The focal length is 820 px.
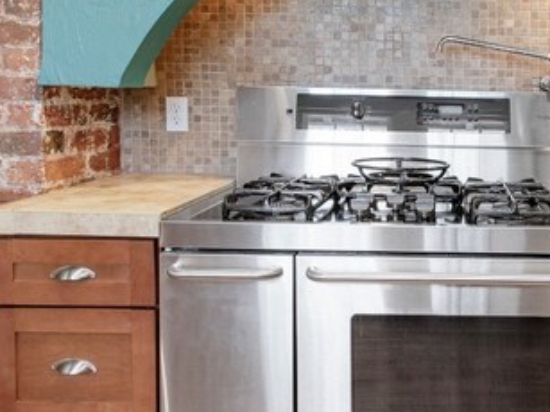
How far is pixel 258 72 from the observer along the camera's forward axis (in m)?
2.60

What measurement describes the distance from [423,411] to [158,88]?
1343mm

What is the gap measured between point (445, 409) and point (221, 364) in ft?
1.67

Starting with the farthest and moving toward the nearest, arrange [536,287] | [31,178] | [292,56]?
1. [292,56]
2. [31,178]
3. [536,287]

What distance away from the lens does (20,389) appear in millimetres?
1926

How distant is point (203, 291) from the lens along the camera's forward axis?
6.12 feet

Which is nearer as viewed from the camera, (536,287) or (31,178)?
(536,287)

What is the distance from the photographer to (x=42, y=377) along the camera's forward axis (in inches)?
75.6

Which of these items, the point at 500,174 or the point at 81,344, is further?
the point at 500,174

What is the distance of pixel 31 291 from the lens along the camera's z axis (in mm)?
1899

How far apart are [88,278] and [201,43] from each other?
1017 mm

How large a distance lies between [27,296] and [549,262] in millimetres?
1168

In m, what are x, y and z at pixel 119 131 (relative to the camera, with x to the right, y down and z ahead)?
(-0.50, -0.24, 2.66)

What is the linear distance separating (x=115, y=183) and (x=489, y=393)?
1199 millimetres

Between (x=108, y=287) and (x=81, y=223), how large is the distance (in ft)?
0.52

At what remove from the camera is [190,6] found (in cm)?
233

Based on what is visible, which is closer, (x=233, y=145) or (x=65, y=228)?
(x=65, y=228)

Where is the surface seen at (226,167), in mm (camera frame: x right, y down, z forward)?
(-154, -124, 2642)

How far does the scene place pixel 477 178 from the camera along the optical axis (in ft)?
8.06

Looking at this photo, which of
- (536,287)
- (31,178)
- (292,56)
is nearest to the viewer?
(536,287)

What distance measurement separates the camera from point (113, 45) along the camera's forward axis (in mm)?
2201

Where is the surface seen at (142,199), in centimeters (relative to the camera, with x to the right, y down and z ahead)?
(-33, -2, 206)

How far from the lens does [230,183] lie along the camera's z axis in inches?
98.0
